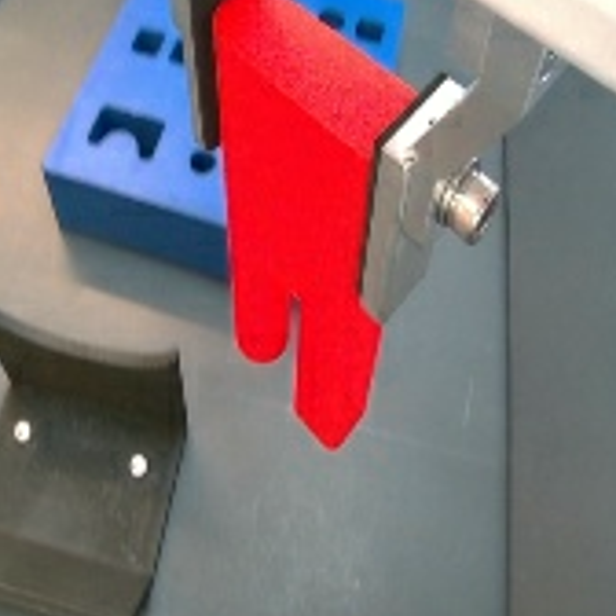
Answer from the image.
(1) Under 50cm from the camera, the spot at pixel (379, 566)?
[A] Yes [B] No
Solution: A
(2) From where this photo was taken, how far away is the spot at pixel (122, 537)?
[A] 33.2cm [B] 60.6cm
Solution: A
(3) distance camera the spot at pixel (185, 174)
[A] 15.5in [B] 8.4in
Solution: A
